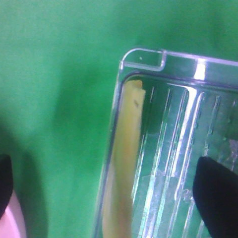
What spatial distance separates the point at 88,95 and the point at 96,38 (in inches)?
1.44

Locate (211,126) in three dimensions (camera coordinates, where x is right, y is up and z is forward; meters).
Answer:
(0.062, -0.005, 0.171)

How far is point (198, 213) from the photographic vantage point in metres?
0.19

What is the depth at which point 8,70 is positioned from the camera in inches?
6.14

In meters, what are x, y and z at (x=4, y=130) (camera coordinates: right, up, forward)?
(-0.078, -0.008, 0.166)

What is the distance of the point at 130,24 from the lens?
6.02 inches

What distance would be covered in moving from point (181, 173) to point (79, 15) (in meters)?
0.13

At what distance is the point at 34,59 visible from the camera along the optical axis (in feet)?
0.51

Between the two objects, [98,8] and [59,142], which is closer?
[98,8]

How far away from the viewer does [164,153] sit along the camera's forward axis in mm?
177

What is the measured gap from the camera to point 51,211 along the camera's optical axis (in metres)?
0.18

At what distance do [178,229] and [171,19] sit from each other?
147 millimetres

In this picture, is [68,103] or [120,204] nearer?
[120,204]

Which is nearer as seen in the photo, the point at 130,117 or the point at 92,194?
the point at 130,117

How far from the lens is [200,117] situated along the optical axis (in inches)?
6.69

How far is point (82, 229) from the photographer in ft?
0.61

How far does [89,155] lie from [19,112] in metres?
0.06
